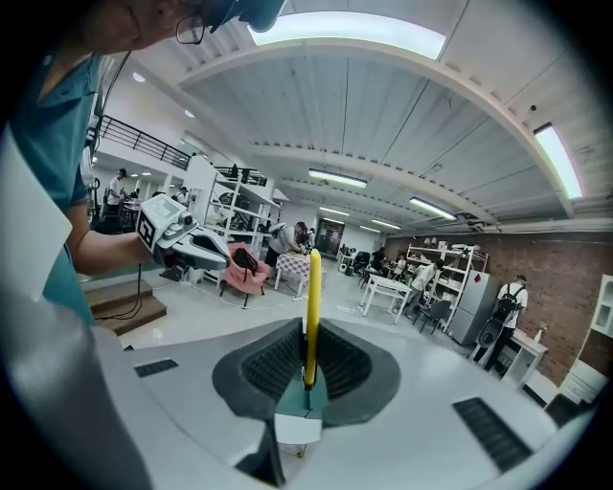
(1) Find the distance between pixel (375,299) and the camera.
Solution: 4.10 m
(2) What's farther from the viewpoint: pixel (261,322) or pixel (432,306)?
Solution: pixel (432,306)
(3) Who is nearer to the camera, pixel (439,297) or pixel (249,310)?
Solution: pixel (249,310)
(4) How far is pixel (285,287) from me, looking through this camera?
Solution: 3.46 m
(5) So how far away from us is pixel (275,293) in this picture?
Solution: 3.02 m
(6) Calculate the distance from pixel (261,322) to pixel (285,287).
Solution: 1.54 m
